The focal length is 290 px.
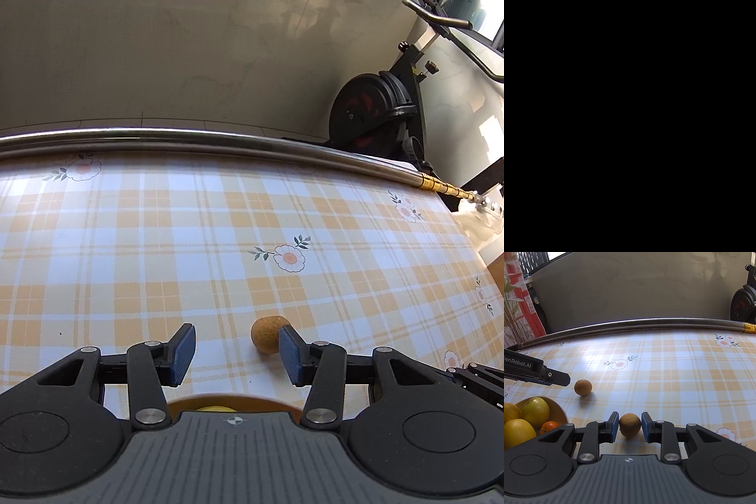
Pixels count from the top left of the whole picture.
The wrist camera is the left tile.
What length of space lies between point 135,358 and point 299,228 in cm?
23.1

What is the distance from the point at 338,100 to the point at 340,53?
0.26m

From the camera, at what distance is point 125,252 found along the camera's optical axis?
0.22 metres

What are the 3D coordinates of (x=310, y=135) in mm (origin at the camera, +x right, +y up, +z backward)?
(326, 647, -1508)

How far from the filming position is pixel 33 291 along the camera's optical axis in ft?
0.56

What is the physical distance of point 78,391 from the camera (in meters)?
0.06

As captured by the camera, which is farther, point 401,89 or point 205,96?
point 205,96

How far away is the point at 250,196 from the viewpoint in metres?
0.30

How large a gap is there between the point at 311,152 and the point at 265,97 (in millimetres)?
1092

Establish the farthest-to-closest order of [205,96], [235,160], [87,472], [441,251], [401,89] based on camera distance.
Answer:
[205,96] → [401,89] → [441,251] → [235,160] → [87,472]

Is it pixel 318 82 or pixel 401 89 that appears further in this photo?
pixel 318 82

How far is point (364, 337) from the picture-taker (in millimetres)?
234

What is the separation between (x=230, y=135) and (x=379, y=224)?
21.1 centimetres

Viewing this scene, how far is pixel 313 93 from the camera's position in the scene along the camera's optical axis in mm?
1292

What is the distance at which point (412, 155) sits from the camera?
706 millimetres

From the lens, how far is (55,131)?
0.25 m

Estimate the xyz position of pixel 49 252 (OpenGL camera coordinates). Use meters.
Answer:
(-0.162, 0.001, -0.193)
